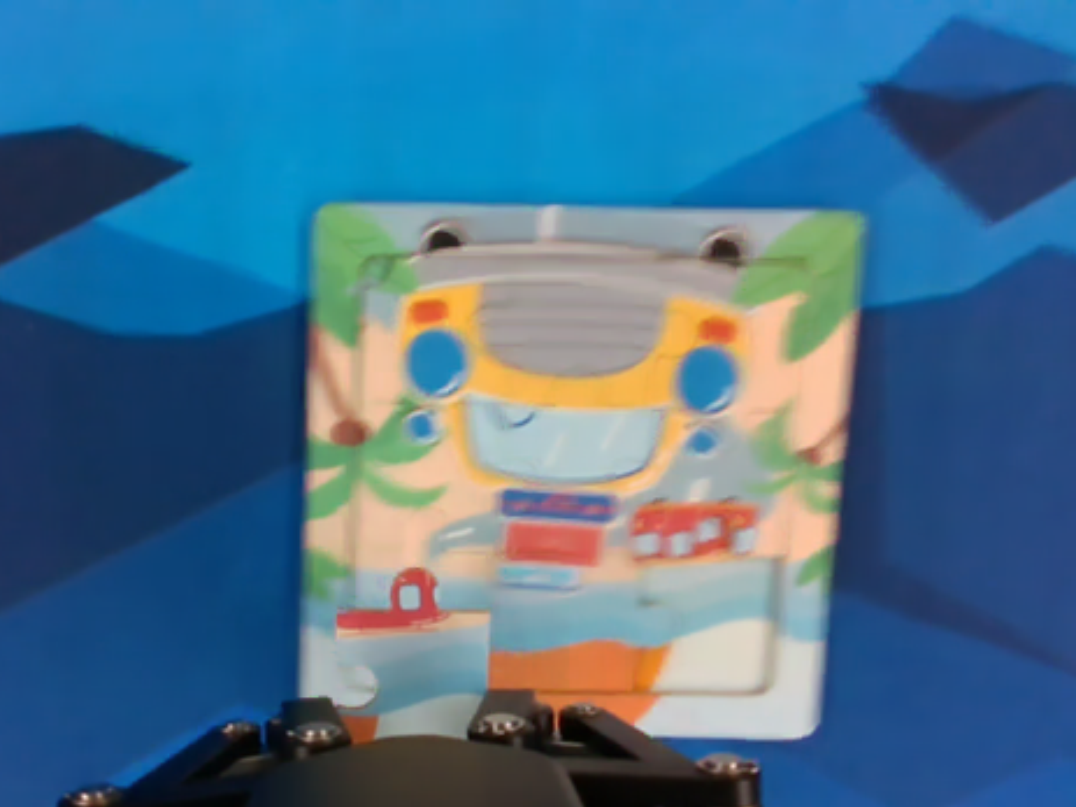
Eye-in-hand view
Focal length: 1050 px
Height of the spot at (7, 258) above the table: 0mm.
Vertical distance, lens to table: 291mm.
